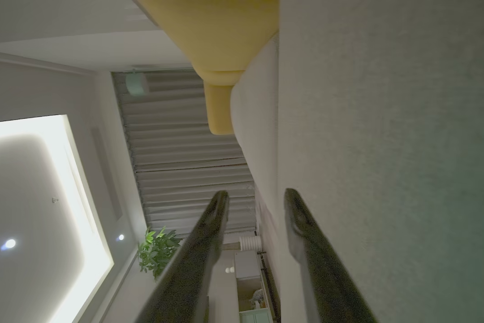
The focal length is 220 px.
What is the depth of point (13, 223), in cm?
193.7
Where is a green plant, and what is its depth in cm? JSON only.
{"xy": [156, 253], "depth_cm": 321.9}
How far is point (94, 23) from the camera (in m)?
1.463
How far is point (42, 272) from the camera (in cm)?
220.5
